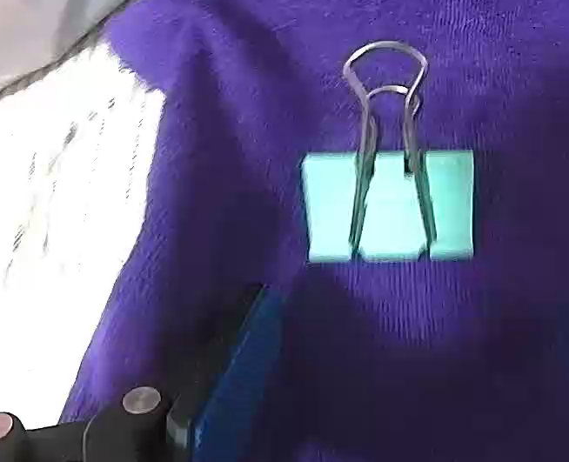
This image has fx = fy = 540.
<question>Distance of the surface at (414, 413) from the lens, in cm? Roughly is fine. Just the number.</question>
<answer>12</answer>
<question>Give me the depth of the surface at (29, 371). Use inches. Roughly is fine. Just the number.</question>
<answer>6</answer>
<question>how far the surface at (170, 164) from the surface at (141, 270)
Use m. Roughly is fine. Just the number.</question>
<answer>0.03</answer>
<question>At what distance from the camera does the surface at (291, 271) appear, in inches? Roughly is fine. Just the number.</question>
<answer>5</answer>
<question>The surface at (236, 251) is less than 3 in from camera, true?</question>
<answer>no</answer>
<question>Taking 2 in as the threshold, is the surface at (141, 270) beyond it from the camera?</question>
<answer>yes</answer>
